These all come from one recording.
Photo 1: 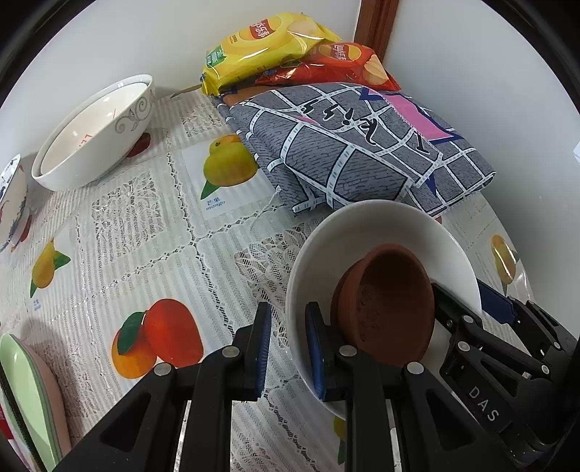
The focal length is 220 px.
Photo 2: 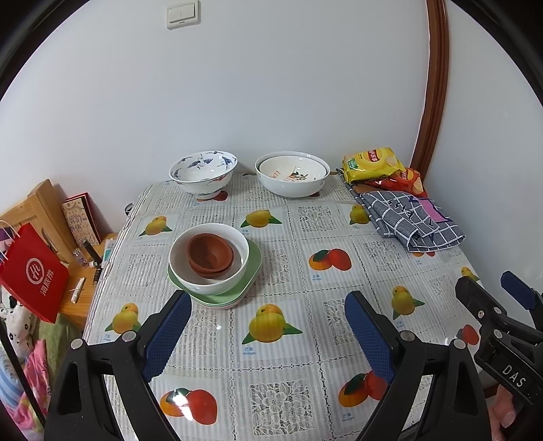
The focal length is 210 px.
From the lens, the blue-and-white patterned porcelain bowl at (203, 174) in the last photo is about 56 cm away.
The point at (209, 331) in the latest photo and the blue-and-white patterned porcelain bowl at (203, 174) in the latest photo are 44 cm apart.
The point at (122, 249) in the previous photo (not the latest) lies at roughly 16 cm from the camera.
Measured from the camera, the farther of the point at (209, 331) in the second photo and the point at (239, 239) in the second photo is the point at (239, 239) in the second photo.
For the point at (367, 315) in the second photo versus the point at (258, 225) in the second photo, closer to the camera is the point at (367, 315) in the second photo.
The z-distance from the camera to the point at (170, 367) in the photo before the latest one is 6 cm.
